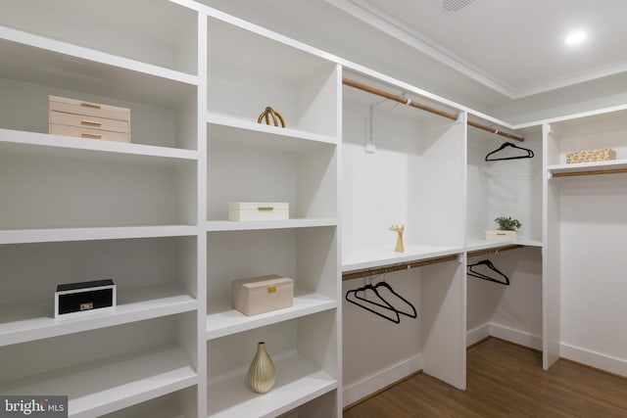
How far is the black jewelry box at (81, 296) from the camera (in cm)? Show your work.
Endpoints: (54, 302), (116, 294)
Actual size ≈ 20.6 cm
Size in pixels = √((116 − 54)² + (302 − 294)²) = 63 px
Focal length ≈ 310 px
Depth = focal length × actual size / size in pixels = 310 × 20.6 / 63 = 101.4 cm
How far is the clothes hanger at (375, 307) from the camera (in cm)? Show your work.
Endpoints: (345, 293), (400, 319)
Actual size ≈ 42.3 cm
Size in pixels = √((400 − 345)² + (319 − 293)²) = 61 px
Depth = focal length × actual size / size in pixels = 310 × 42.3 / 61 = 215.0 cm
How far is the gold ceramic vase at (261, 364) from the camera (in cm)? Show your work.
Endpoints: (265, 342), (252, 391)
Actual size ≈ 23.2 cm
Size in pixels = √((265 − 252)² + (391 − 342)²) = 51 px
Depth = focal length × actual size / size in pixels = 310 × 23.2 / 51 = 141.0 cm
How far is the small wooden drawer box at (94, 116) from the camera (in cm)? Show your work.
Endpoints: (48, 114), (130, 125)
Actual size ≈ 27.2 cm
Size in pixels = √((130 − 48)² + (125 − 114)²) = 83 px
Depth = focal length × actual size / size in pixels = 310 × 27.2 / 83 = 101.6 cm
